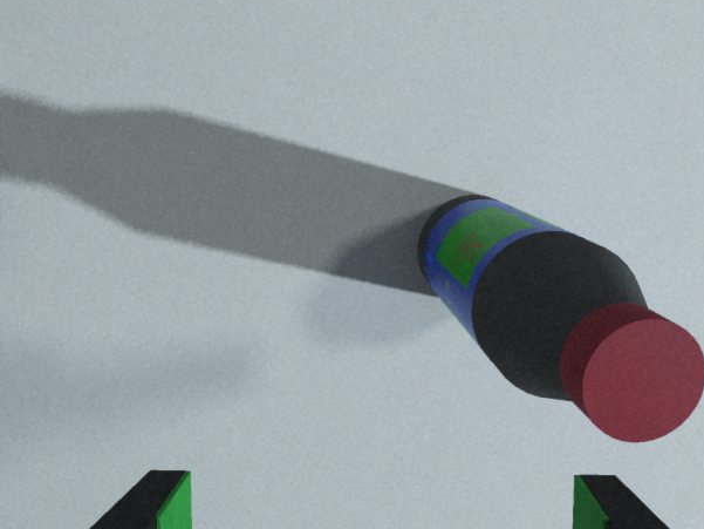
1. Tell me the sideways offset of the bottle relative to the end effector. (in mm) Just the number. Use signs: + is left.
-45
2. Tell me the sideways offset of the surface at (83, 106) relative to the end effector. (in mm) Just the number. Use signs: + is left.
116
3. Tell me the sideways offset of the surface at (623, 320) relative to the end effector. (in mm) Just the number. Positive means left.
-55
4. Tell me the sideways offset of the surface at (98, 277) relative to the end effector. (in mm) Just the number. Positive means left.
116
